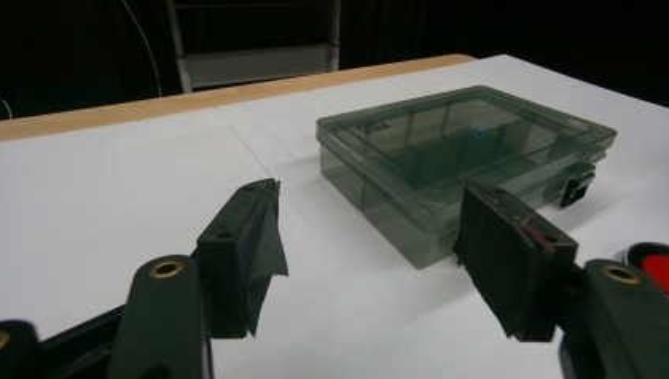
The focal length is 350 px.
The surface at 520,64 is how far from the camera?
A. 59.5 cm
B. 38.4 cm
A. 59.5 cm
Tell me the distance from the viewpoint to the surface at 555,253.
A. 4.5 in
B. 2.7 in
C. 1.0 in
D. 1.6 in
B. 2.7 in
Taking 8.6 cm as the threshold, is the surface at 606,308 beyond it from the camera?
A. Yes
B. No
B. No
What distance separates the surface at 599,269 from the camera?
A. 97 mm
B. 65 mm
B. 65 mm
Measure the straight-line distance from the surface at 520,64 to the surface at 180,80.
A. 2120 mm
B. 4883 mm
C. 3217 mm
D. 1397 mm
D. 1397 mm
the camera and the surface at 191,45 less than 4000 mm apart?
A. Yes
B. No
A. Yes
